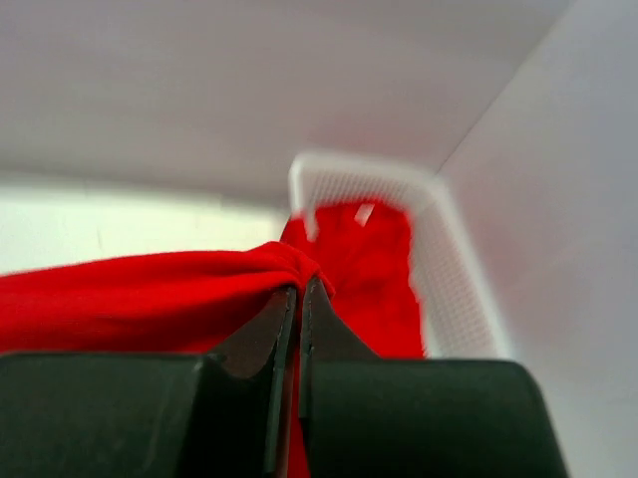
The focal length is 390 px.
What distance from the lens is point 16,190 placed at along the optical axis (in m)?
0.490

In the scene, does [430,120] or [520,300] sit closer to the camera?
[520,300]

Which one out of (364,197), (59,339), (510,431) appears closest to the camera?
(510,431)

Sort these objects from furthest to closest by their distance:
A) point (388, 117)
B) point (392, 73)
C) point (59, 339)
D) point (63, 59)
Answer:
1. point (388, 117)
2. point (392, 73)
3. point (63, 59)
4. point (59, 339)

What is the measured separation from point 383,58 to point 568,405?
45.7 cm

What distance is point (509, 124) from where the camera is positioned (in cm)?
52.8

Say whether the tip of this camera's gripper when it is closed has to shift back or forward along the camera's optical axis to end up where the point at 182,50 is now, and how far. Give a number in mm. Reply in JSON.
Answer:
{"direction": "forward", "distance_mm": 278}

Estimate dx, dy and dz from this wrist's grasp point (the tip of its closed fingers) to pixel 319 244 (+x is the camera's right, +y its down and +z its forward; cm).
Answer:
(0.7, -1.7, 39.5)

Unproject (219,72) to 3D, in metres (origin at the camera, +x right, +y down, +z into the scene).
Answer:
(-0.117, -0.203, 0.456)

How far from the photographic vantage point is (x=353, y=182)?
0.620 m

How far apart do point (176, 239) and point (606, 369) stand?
1.722 feet

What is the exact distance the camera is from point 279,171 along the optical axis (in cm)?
61.6

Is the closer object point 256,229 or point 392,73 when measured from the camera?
point 392,73

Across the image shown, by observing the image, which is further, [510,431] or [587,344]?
[587,344]

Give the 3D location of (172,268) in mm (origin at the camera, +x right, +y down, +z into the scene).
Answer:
(-59, 9, 157)

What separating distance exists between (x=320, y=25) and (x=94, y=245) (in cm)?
37.7

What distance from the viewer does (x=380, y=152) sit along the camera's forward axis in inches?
24.00

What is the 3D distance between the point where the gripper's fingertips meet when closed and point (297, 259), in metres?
0.012

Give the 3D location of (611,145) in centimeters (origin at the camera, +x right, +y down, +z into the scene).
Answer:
(30.7, -10.4, 40.5)

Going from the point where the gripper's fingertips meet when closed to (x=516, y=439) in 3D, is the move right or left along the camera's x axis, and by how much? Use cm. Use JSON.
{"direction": "right", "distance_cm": 2.1}

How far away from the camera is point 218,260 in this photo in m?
0.157

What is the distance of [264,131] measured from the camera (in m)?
0.544

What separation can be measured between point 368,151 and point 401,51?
0.543 feet

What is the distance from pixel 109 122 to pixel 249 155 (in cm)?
18.7

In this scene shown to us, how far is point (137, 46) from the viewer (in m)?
0.415

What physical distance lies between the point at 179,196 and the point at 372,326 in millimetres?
330

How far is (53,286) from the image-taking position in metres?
0.152
